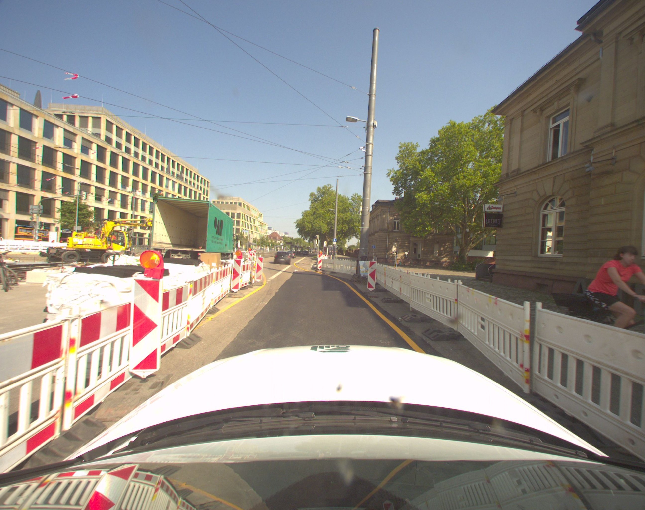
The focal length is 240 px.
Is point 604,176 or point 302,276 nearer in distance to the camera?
point 604,176

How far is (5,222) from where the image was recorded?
1250 inches

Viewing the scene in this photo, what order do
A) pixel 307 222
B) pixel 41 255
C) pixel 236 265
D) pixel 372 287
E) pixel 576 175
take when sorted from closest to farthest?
pixel 236 265 → pixel 372 287 → pixel 576 175 → pixel 41 255 → pixel 307 222

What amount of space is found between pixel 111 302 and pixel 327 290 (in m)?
6.41

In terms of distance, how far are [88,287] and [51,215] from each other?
4475 centimetres

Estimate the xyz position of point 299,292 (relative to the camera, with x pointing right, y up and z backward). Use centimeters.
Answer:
(-102, -146, -915)

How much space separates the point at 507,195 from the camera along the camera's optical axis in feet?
44.1

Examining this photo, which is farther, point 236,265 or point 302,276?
point 302,276

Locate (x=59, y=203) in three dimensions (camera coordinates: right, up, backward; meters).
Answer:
(-41.78, 7.68, -37.63)

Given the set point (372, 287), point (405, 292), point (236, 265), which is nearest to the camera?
point (405, 292)

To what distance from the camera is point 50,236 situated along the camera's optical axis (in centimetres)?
3185

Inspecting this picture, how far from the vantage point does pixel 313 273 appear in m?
17.0

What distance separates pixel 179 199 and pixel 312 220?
144 ft

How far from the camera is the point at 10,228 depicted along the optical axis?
31.9 meters

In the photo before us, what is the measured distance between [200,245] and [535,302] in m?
19.2

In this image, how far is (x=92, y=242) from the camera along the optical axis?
20979mm

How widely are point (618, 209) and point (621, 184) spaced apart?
0.79 m

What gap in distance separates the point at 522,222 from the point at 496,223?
4.27 ft

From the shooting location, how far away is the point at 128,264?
11520 millimetres

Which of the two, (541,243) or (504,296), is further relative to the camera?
(541,243)

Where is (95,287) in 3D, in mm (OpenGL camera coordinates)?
(-7953, -1169, -8295)

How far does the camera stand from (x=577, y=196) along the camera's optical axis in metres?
9.80

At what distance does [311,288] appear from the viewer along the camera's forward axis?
32.7 ft
